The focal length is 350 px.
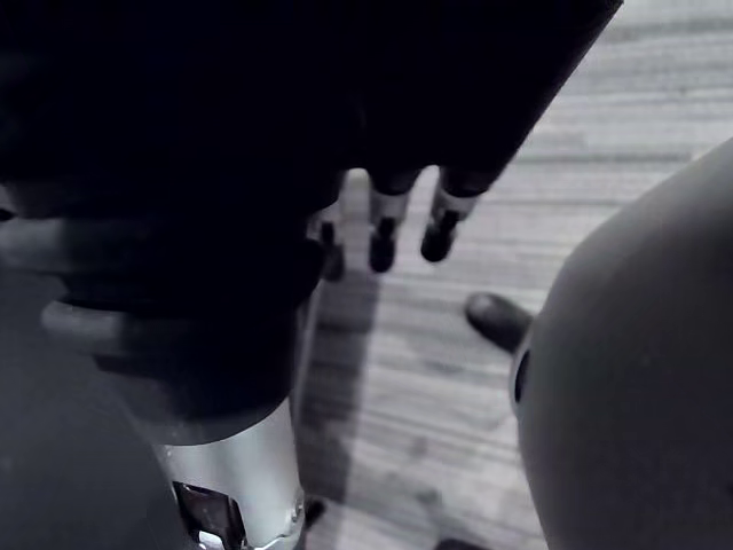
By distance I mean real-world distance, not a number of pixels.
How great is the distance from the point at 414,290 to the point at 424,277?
0.028 m

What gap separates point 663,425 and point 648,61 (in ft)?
2.028

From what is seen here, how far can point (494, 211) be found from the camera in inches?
22.07

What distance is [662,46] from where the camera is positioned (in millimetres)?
492

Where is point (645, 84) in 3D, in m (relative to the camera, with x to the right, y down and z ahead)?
(0.423, -0.299, 0.500)

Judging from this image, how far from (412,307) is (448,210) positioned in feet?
1.418

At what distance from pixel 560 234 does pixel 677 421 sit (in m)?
0.471

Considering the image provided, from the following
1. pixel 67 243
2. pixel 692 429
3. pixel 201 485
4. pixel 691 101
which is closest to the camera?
pixel 67 243

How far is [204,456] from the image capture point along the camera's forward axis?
69mm

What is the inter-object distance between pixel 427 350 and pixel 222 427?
535 millimetres

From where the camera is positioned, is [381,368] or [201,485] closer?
[201,485]

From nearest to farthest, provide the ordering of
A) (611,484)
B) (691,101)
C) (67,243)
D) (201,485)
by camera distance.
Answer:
(67,243), (201,485), (611,484), (691,101)

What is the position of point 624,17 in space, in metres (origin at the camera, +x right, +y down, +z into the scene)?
(0.405, -0.409, 0.511)

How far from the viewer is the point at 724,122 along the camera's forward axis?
18.47 inches

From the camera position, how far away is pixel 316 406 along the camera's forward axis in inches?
25.39

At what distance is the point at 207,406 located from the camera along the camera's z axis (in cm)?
6.5

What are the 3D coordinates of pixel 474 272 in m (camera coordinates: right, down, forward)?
(0.191, -0.026, 0.563)

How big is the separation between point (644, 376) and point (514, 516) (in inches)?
19.52

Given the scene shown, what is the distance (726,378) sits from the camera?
0.373ft

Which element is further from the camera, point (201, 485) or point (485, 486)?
point (485, 486)

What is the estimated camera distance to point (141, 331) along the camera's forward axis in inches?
2.20

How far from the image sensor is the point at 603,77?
1.697 feet

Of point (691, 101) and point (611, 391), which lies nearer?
point (611, 391)
